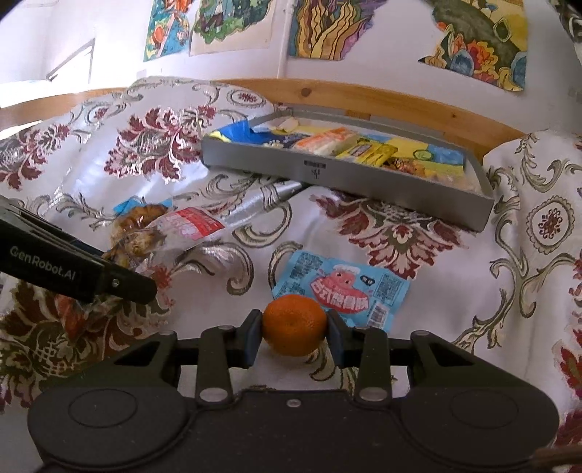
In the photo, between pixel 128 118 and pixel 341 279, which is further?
pixel 128 118

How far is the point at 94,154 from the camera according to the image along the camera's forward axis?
0.893ft

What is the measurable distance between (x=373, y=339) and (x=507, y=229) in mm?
209

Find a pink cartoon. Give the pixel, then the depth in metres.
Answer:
[342, 287], 0.187 metres

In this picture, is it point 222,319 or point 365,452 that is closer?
point 365,452

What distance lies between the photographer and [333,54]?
1.524 ft

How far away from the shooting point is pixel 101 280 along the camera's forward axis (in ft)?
0.34

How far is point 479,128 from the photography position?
358 millimetres

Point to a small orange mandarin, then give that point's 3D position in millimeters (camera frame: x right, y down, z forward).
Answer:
(294, 325), at (0, 34, 122)

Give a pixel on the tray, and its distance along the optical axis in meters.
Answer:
(345,175), 0.256 meters

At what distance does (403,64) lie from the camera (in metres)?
0.42

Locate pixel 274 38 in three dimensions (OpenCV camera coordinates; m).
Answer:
(-0.045, -0.493, 0.487)

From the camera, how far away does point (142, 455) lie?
3.3cm

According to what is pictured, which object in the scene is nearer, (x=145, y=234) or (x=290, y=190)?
(x=145, y=234)

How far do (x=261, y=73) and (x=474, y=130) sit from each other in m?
0.48

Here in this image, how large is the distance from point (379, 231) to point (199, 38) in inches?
29.10

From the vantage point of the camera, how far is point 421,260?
19.2cm

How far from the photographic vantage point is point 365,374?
6.5 centimetres

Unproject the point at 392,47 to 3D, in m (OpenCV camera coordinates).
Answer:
(0.199, -0.413, 0.412)

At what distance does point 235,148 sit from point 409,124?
1.034ft
